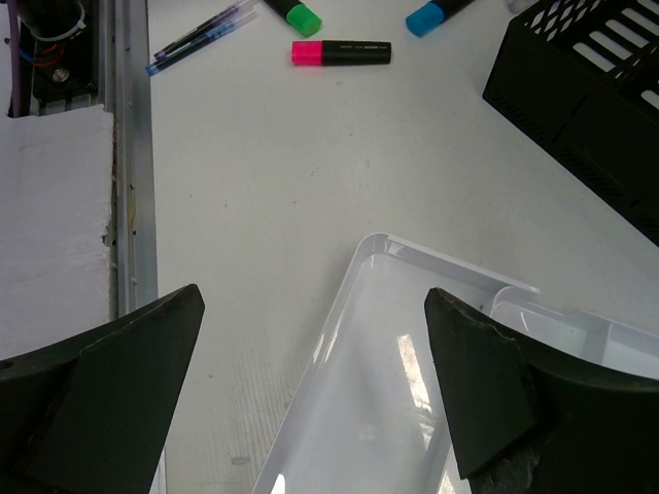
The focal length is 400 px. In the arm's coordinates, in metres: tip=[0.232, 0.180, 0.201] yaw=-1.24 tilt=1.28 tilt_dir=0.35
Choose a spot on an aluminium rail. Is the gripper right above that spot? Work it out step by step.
Aluminium rail: at (132, 154)
Spot straight below the gripper: (335, 363)
Offset right in the picture ≈ -0.216 m
Offset up in the picture ≈ 0.216 m
Picture right, in the arm's axes = (cos(yaw), sin(yaw)) = (cos(-1.24), sin(-1.24)) = (0.325, -0.946)
Picture up, in the arm's axes = (-sin(yaw), cos(yaw)) = (0.946, 0.325)
Move = offset right * picture right + offset up * picture up = -0.216 * (0.325, -0.946) + 0.216 * (0.946, 0.325) = (0.134, 0.275) m
New position = tip + move = (0.232, 0.180) + (0.134, 0.275) = (0.366, 0.455) m
Length of the move = sqrt(0.134^2 + 0.275^2) = 0.306 m
Lined up (within 0.02 m)? 0.306 >= 0.02, so no
